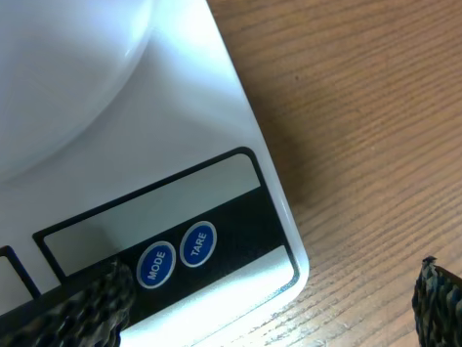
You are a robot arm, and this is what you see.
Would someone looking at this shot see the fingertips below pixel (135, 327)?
no
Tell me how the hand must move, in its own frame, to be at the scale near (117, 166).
4.5cm left; 3.2cm up; 1.3cm forward
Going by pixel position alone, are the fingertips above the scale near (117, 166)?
no
